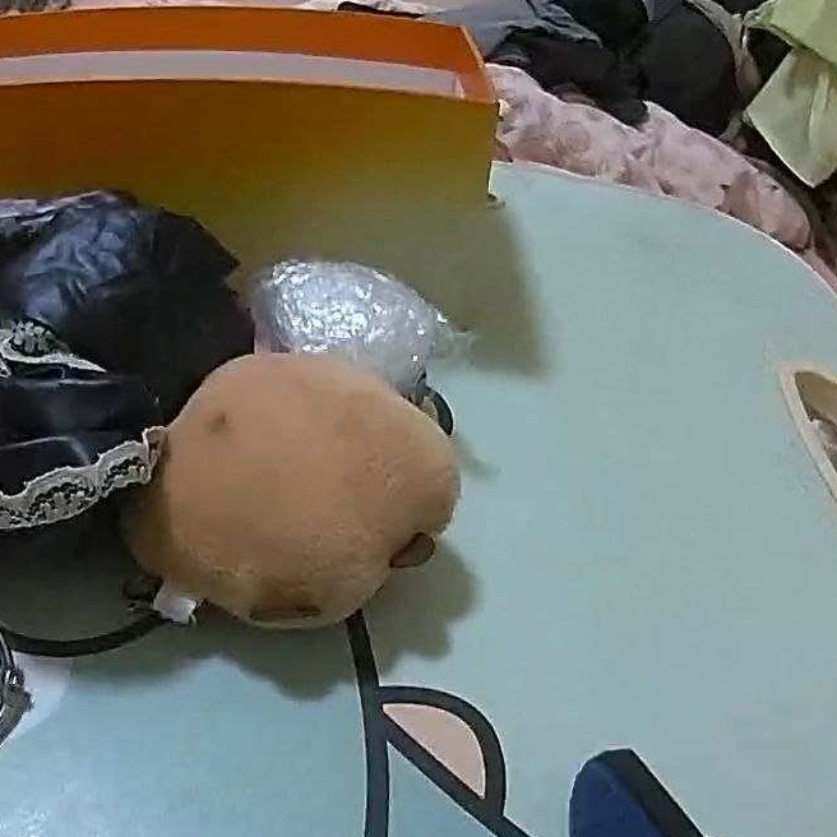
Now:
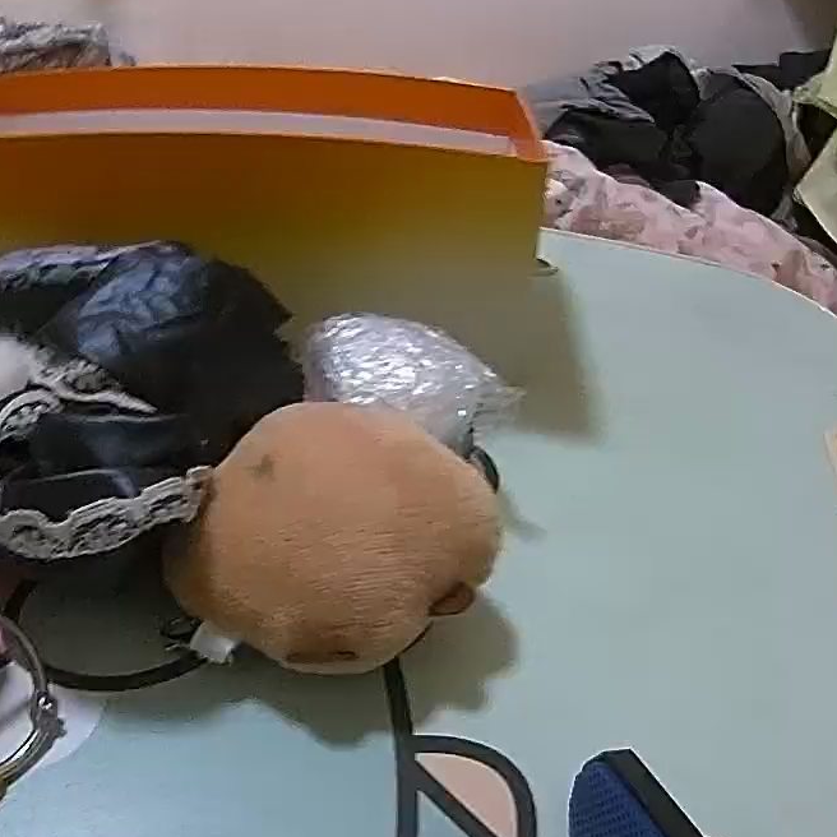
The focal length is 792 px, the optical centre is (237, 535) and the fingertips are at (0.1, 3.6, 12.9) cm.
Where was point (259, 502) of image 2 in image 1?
[215, 459]
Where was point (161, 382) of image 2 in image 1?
[111, 342]
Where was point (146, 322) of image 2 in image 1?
[92, 279]
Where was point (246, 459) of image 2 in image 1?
[200, 416]
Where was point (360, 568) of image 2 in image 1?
[319, 523]
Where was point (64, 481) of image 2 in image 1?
[19, 450]
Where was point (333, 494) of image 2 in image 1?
[289, 449]
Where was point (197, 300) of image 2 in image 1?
[143, 254]
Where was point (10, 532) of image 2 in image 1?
out of view
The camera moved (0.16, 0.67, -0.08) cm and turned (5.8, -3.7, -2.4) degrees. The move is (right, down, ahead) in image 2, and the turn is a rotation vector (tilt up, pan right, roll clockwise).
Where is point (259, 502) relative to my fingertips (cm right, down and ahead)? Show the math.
In image 1: (215, 459)
Lens distortion: small
Without the rotation = (215, 459) rotated by (-5.8, 3.7, 2.4) degrees = (268, 540)
Shift in y = 540 - 502 = 38 px
Pixels from centre = 540 - 535 = 5 px
Depth = (focal length * move down - pixels from centre * move ahead) / shift = (792 * 0.67 - 5 * (-0.08)) / 38 = (530.64 - (-0.4)) / 38 = 531.04 / 38 = 14.0 cm
Right of the camera = (x - centre x) * depth / focal length = (259 - 237) * 14.0 / 792 = 0.4 cm
Down from the camera = (y - centre y) * depth / focal length = (502 - 535) * 14.0 / 792 = -0.6 cm
Offset = (right, down, depth) - fingertips = (0.4, -0.6, 14.0) - (0.1, 3.6, 12.9) = (0.3, -4.2, 1.1) cm
If I closed now, would that point be between the fingertips? no
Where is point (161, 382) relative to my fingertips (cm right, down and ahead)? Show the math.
In image 1: (111, 342)
Lens distortion: too large to triangulate
Estimated depth ~ 15.1 cm
Right of the camera = (x - centre x) * depth / focal length = (161 - 237) * 15.1 / 792 = -1.4 cm
Down from the camera = (y - centre y) * depth / focal length = (382 - 535) * 15.1 / 792 = -2.9 cm
Offset = (right, down, depth) - fingertips = (-1.4, -2.9, 15.1) - (0.1, 3.6, 12.9) = (-1.5, -6.5, 2.2) cm
If I closed now, would that point be between the fingertips? no
